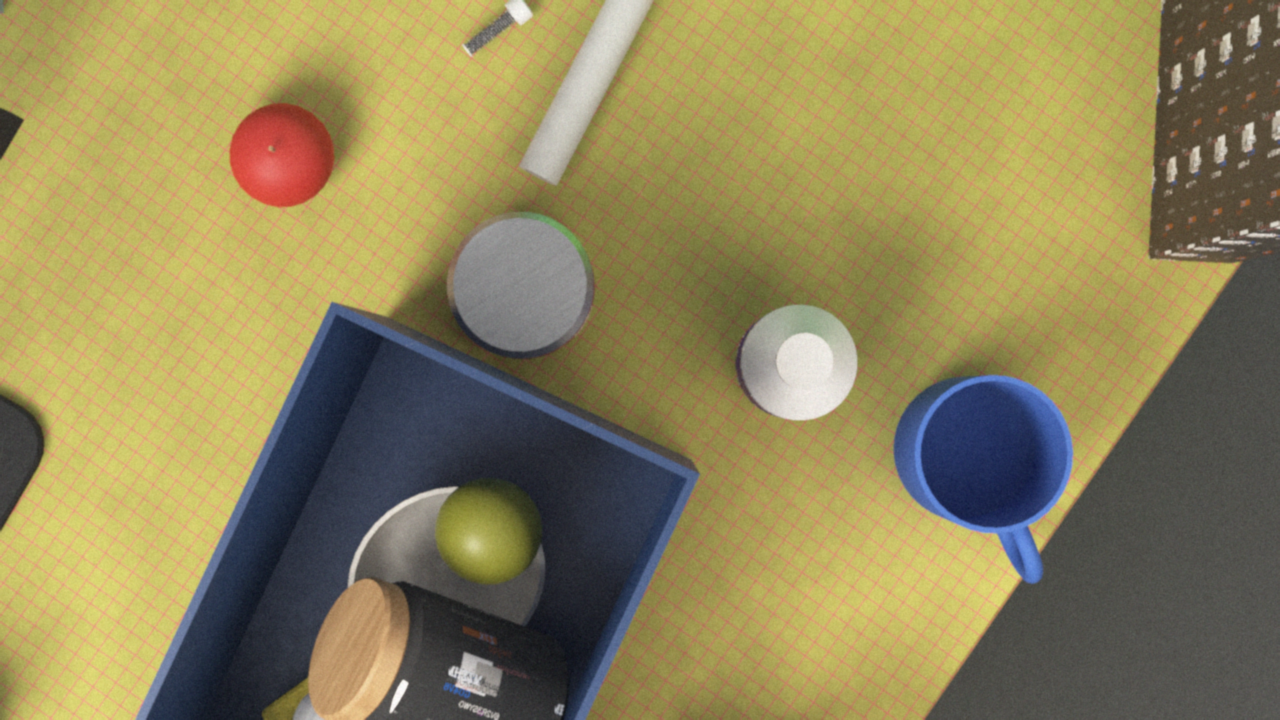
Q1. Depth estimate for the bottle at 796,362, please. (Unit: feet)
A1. 4 feet

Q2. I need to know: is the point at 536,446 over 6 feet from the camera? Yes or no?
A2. No

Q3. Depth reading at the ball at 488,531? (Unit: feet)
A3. 4 feet

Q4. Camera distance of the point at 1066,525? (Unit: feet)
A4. 7 feet

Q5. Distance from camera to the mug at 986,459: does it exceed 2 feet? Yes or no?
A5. Yes

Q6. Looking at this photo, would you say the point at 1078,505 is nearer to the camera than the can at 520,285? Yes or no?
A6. No

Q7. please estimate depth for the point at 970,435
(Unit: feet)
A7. 4 feet

